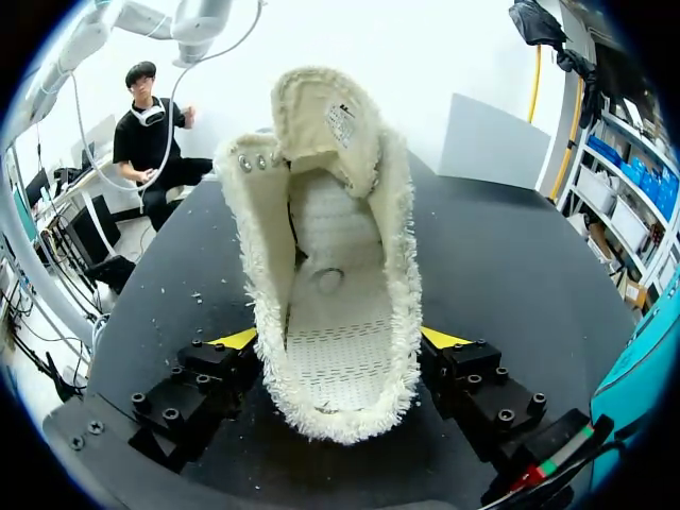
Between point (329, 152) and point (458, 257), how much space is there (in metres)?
0.141

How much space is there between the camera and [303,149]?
0.138 metres

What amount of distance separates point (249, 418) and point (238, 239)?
0.150m

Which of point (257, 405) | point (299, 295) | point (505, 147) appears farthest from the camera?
point (505, 147)

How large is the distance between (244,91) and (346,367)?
1.643 metres

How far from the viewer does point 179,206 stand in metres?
0.238

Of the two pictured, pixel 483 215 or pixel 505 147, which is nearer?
pixel 483 215

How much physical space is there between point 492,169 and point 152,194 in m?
1.293

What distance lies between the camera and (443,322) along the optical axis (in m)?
0.135

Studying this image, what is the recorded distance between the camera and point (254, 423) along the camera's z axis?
0.279 ft

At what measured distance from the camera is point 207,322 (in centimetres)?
12.6

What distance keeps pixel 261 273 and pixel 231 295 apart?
7.6 centimetres

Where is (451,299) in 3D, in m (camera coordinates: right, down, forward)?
(0.081, 0.035, 0.150)

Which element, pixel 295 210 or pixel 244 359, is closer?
pixel 244 359

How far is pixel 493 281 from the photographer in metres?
0.163

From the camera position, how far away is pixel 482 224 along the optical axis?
0.743 feet

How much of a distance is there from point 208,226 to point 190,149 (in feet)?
5.490

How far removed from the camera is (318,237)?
160 millimetres

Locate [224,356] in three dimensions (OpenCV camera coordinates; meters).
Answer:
(-0.042, 0.037, 0.066)

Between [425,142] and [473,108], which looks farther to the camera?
[425,142]

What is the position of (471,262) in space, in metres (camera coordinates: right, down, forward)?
(0.117, 0.010, 0.179)

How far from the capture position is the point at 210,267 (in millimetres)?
163

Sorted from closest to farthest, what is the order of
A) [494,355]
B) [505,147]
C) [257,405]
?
[494,355]
[257,405]
[505,147]
